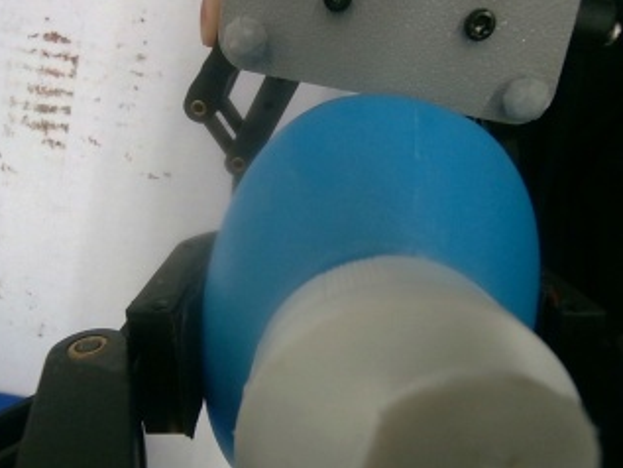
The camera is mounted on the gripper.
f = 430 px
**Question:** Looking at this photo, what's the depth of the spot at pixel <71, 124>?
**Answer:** 11.0 inches

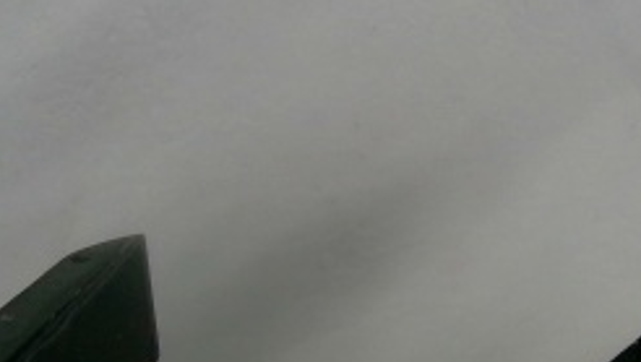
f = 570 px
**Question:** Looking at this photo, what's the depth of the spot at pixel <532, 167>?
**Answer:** 6.0 inches

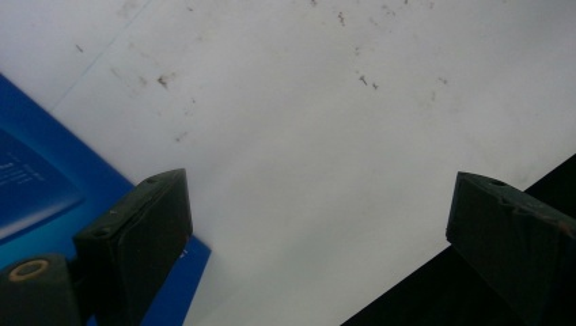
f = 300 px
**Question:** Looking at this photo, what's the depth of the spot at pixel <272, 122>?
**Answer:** 8.7 inches

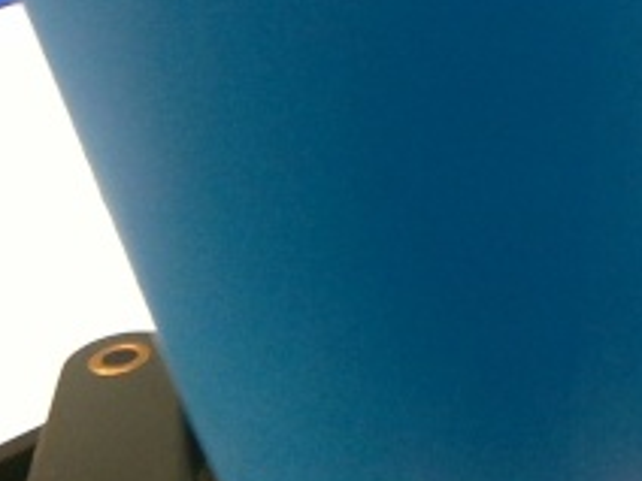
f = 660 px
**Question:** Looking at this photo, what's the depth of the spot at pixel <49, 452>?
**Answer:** 2.9 inches

